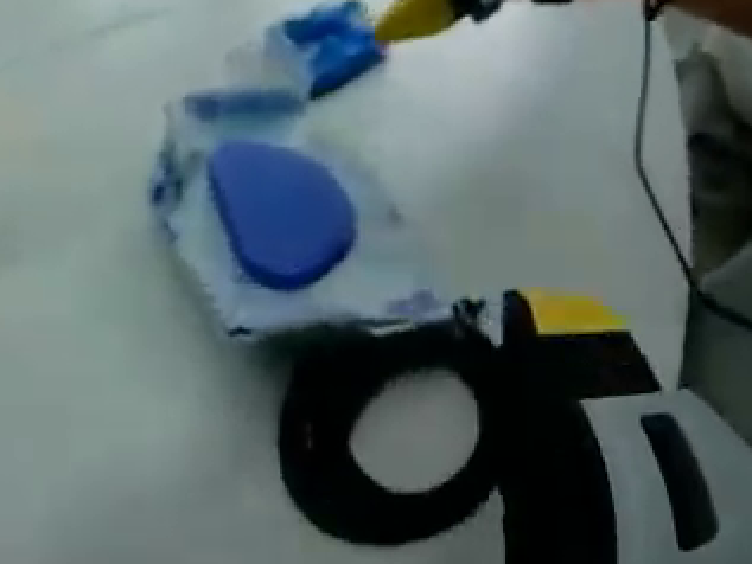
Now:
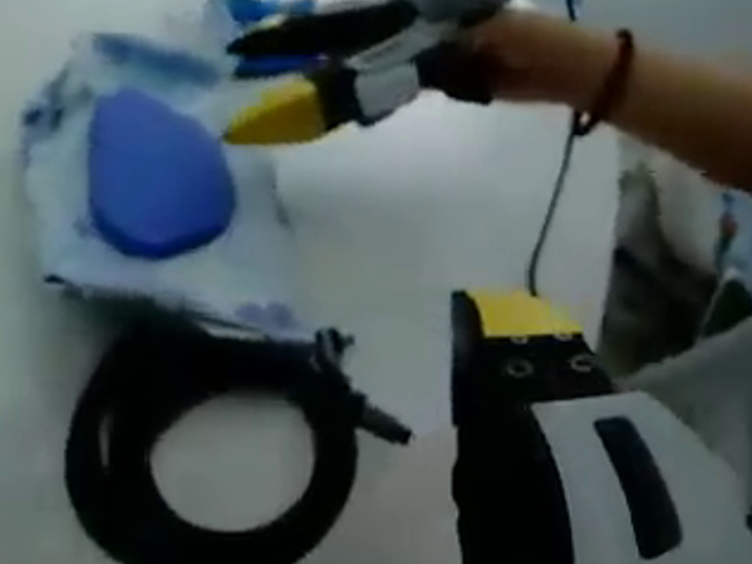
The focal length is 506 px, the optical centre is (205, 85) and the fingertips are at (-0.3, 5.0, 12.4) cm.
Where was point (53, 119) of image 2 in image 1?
[175, 190]
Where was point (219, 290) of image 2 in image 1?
[366, 295]
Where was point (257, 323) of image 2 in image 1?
[406, 314]
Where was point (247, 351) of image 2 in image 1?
[406, 339]
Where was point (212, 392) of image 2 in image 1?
[387, 379]
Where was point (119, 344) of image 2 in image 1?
[300, 365]
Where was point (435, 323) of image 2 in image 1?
[551, 262]
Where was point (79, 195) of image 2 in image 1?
[226, 251]
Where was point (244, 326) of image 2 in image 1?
[397, 320]
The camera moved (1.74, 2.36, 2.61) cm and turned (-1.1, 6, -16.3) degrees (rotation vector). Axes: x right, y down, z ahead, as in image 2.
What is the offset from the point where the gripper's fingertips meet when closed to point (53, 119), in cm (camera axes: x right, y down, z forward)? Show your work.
In image 1: (175, 190)
Lens distortion: too large to triangulate
Depth by eye ≈ 24.1 cm
Right of the camera ≈ -7.5 cm
Down from the camera ≈ 1.7 cm
From the fingertips = (right, down, depth) - fingertips = (-7.5, 1.7, 24.1) - (-0.3, 5.0, 12.4) = (-7.2, -3.3, 11.7) cm
Between the fingers? no
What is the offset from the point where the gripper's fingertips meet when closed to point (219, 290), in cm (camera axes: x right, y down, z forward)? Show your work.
In image 1: (366, 295)
Lens distortion: too large to triangulate
Depth by eye ≈ 18.5 cm
Right of the camera ≈ 0.6 cm
Down from the camera ≈ 8.0 cm
From the fingertips = (right, down, depth) - fingertips = (0.6, 8.0, 18.5) - (-0.3, 5.0, 12.4) = (0.9, 3.0, 6.1) cm
Between the fingers? no
